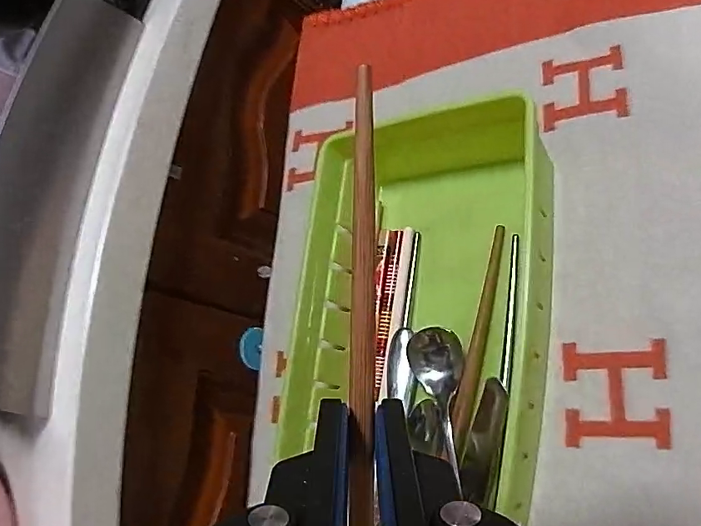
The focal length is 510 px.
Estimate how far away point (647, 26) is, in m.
0.208
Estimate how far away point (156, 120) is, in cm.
34.3
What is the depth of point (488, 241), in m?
0.241
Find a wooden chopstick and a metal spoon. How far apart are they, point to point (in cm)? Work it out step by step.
Wooden chopstick: pixel (460, 411), depth: about 21.7 cm
Metal spoon: pixel (433, 351), depth: about 22.1 cm
Offset across the image: about 2.9 cm
Depth offset = 22.1 - 21.7 = 0.4 cm
Straight-line distance = sqrt(offset across the image^2 + depth offset^2) = sqrt(2.9^2 + 0.4^2) = 2.9 cm
